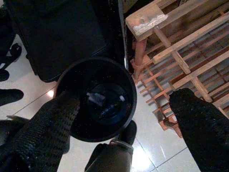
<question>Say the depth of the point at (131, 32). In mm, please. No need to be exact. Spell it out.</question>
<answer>two hundred eighty-eight millimetres</answer>
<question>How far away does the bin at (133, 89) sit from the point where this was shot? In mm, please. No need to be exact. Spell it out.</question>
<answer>three hundred ninety-four millimetres</answer>
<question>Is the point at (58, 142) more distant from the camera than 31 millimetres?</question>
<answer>yep</answer>
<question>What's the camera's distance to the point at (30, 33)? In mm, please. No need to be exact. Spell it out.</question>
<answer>four hundred seventy-five millimetres</answer>
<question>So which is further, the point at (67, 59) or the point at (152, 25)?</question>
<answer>the point at (67, 59)</answer>
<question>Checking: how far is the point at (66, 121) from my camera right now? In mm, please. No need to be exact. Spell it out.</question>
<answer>eighty millimetres</answer>
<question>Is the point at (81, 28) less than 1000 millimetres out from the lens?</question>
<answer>yep</answer>
